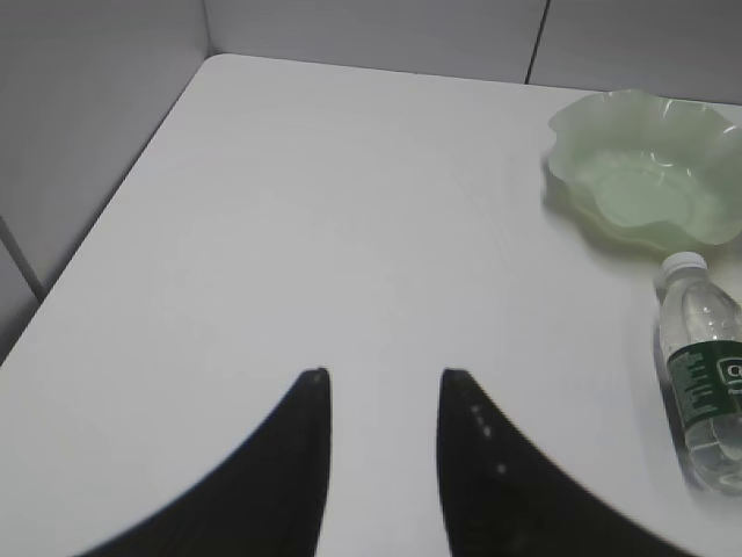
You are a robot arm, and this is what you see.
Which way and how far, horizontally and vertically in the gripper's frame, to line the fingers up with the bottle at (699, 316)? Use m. Right by 0.219m and down by 0.102m.
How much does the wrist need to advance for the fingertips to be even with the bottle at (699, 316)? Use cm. 25.4cm.
